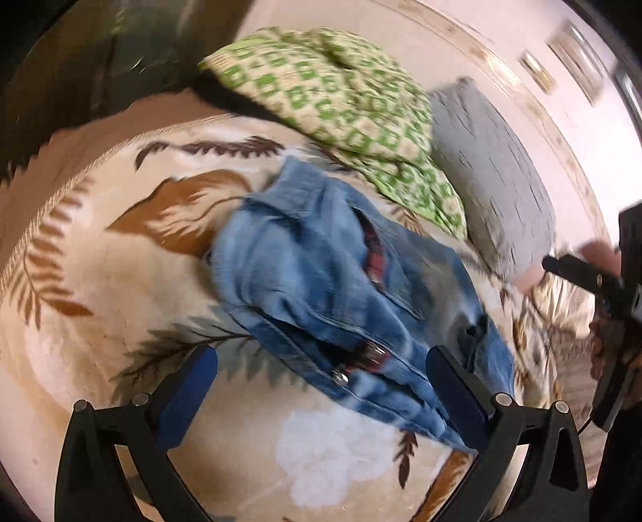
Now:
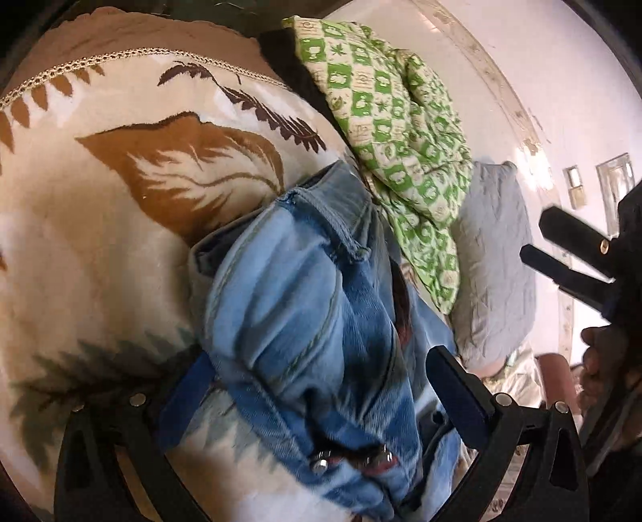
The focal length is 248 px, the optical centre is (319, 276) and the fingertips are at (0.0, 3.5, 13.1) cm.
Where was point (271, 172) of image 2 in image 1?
[239, 189]
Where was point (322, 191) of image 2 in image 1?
[278, 185]
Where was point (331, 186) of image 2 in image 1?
[282, 179]
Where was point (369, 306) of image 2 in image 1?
[318, 244]
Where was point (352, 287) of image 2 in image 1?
[300, 238]
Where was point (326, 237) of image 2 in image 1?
[277, 214]
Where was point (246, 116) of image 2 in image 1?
[207, 158]
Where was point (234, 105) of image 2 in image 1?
[196, 155]
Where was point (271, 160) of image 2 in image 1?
[237, 181]
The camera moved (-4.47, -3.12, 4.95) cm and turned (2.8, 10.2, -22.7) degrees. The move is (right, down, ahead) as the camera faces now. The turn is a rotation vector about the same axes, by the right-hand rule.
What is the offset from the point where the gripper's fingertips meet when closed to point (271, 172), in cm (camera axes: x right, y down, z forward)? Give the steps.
Same point in image 1: (239, 189)
Lens distortion: small
Without the rotation = (239, 189) rotated by (-2.8, -10.2, 22.7) degrees = (231, 163)
Parallax in x = 231 - 271 = -40 px
Pixels from centre = 231 - 319 = -88 px
Depth = (focal length * move right - pixels from centre * move ahead) / parallax = (248 * (-4.47) - (-88) * 4.95) / (-40) = (-1108.56 - (-435.6)) / (-40) = -672.96 / (-40) = 16.8 cm
Right of the camera ~ -3.6 cm
Down from the camera ~ -7.7 cm
Offset = (right, down, depth) - fingertips = (-3.6, -7.7, 16.8) - (0.0, 3.5, 13.1) = (-3.6, -11.2, 3.7) cm
Between the fingers? no
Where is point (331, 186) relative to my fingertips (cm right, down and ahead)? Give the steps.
Same point in image 1: (282, 179)
Lens distortion: small
Without the rotation = (282, 179) rotated by (-2.8, -10.2, 22.7) degrees = (277, 174)
Parallax in x = 277 - 331 = -54 px
Pixels from centre = 277 - 319 = -42 px
Depth = (focal length * move right - pixels from centre * move ahead) / parallax = (248 * (-4.47) - (-42) * 4.95) / (-54) = (-1108.56 - (-207.9)) / (-54) = -900.66 / (-54) = 16.7 cm
Right of the camera ~ 0.8 cm
Down from the camera ~ -6.4 cm
Offset = (right, down, depth) - fingertips = (0.8, -6.4, 16.7) - (0.0, 3.5, 13.1) = (0.8, -9.9, 3.6) cm
Between the fingers? no
